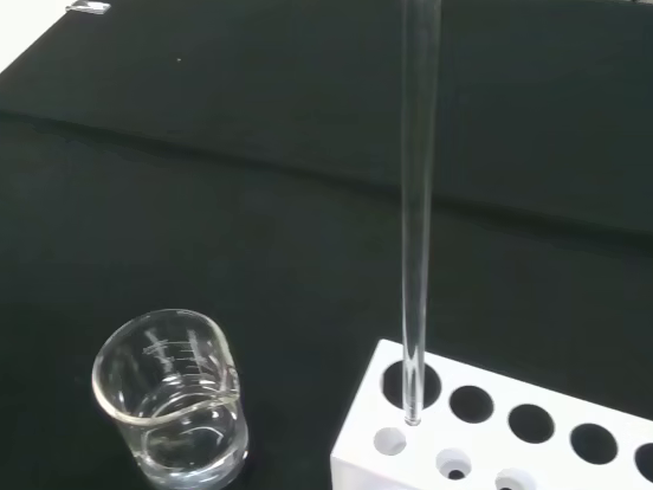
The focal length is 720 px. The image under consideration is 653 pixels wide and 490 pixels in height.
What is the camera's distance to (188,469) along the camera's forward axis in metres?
0.395

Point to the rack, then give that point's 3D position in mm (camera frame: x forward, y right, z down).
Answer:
[509, 453], at (338, 85, 97)

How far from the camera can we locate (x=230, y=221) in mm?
574

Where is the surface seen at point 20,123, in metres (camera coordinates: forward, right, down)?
(0.676, -0.284, -0.113)

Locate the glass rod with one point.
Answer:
(419, 193)

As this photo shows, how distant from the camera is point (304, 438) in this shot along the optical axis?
17.47 inches

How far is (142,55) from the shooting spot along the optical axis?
0.746m

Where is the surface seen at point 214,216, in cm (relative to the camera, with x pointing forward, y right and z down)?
(57.9, -9.0, -2.3)

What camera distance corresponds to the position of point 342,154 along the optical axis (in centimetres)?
62.3

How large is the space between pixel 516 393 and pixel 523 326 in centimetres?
13.9

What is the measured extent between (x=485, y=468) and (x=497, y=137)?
0.360 m

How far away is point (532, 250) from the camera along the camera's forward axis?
0.538 metres

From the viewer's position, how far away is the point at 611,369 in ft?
1.530

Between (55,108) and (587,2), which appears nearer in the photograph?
(55,108)

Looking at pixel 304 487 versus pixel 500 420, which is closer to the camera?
pixel 500 420

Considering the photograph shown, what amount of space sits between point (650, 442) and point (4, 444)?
1.210 feet

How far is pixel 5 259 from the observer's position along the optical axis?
0.559 metres

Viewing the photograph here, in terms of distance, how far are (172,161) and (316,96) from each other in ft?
0.498

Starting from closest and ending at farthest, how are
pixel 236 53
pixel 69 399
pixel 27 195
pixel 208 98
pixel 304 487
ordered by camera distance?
pixel 304 487 < pixel 69 399 < pixel 27 195 < pixel 208 98 < pixel 236 53
